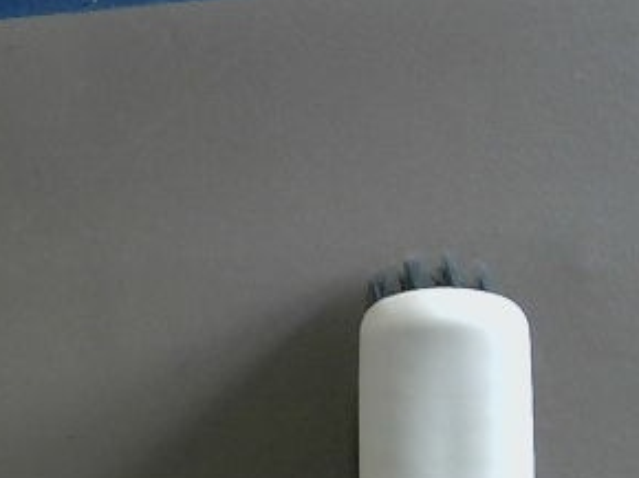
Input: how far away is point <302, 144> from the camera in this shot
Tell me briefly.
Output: It's 29.4 cm away.
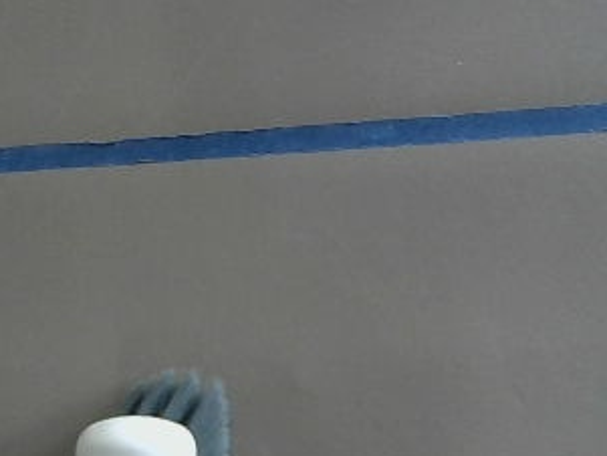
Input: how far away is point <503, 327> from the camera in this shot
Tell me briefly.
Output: It's 33.2 cm away.
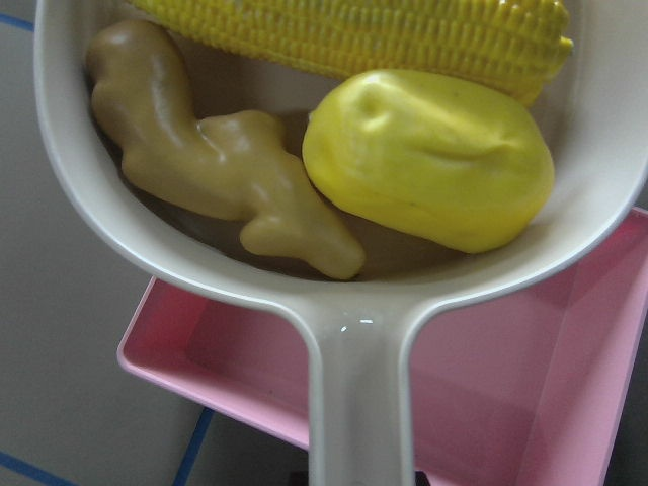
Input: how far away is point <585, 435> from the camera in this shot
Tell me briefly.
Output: It's 31.7 cm away.
